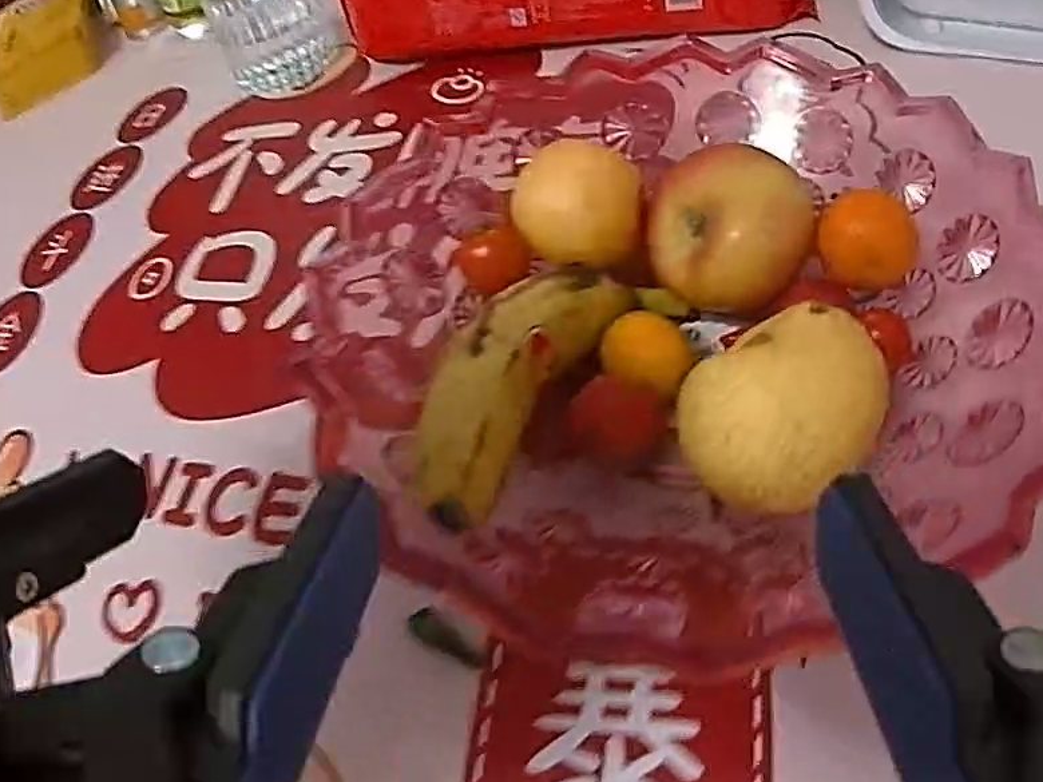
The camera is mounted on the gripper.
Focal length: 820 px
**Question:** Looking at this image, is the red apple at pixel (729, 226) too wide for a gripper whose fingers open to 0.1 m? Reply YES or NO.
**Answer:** NO

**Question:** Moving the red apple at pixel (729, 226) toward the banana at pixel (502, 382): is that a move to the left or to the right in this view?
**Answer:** left

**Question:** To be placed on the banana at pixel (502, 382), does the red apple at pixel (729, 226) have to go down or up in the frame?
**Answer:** down

